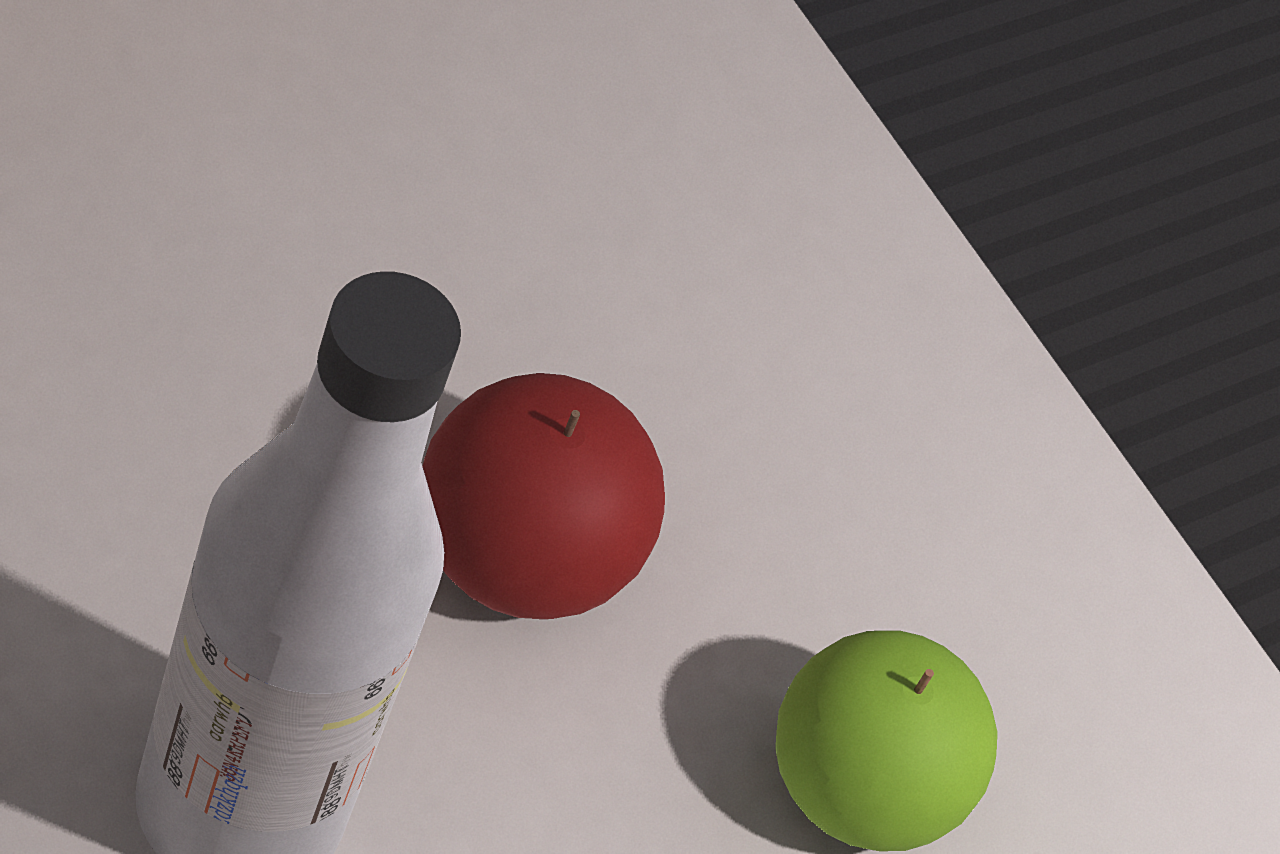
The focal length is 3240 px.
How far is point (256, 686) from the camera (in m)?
0.806
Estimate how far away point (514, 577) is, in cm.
92.8
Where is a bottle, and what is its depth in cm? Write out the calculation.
Pixel: (306, 594)
Opposite edges: (200, 541), (430, 604)
Size in pixels = √((430 - 200)² + (604 - 541)²) = 238 px
Real size ≈ 5.8 cm
Depth = focal length × real size / size in pixels = 3240 × 5.8 / 238 = 79.0 cm
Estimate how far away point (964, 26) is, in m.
2.307
